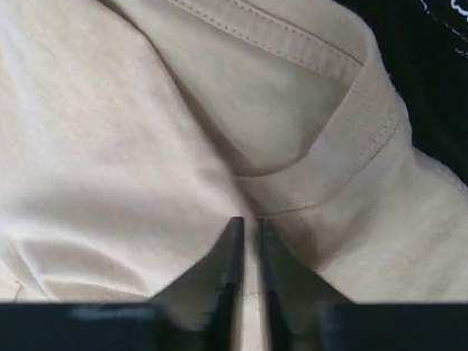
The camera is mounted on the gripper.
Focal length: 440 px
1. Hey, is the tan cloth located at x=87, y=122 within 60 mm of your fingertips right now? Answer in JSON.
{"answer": false}
